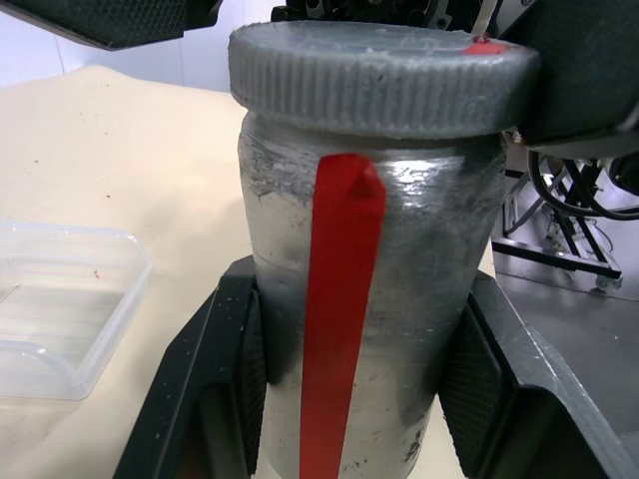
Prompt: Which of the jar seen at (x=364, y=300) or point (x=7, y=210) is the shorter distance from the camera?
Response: The jar seen at (x=364, y=300).

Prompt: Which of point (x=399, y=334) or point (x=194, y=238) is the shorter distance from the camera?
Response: Point (x=399, y=334).

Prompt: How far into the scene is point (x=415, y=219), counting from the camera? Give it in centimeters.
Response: Roughly 5.7 centimetres.

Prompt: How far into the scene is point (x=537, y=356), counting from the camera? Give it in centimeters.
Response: Roughly 6.0 centimetres.

